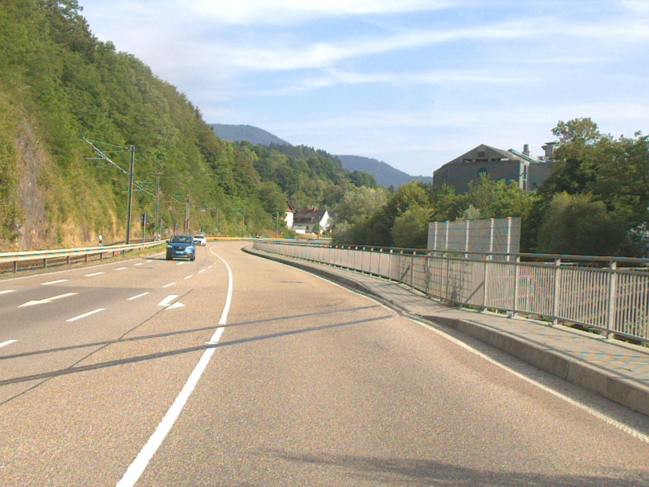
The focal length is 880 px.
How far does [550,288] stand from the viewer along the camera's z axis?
15859 millimetres

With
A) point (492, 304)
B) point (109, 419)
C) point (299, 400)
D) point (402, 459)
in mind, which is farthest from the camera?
point (492, 304)

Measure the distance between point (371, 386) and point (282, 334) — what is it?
527cm

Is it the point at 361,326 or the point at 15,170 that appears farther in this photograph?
the point at 15,170

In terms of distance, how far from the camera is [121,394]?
8.88 meters

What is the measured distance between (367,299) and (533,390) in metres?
13.6

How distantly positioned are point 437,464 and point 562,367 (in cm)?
477

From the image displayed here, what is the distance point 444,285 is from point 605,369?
1469cm

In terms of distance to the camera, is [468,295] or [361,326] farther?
[468,295]

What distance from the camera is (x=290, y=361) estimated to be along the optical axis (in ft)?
37.6

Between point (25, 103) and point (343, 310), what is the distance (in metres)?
57.6

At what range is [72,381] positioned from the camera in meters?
9.67

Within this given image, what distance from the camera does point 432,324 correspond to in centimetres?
1651

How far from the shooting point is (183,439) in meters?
6.97

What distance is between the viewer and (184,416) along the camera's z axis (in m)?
7.91

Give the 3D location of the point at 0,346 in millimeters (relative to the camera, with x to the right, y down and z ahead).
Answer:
(-4535, 1366, 12278)

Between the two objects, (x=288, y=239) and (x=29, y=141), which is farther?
(x=288, y=239)

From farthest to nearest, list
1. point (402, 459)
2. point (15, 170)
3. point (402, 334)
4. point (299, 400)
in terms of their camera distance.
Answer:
point (15, 170)
point (402, 334)
point (299, 400)
point (402, 459)

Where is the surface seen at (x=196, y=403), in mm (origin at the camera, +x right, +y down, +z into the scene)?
(-1246, 1481, 8552)

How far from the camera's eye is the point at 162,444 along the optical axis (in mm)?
6843

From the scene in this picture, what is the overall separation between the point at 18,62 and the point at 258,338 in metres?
61.0

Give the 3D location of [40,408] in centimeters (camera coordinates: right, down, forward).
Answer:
(-263, 146, 816)

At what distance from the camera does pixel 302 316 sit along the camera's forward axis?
17.6 meters
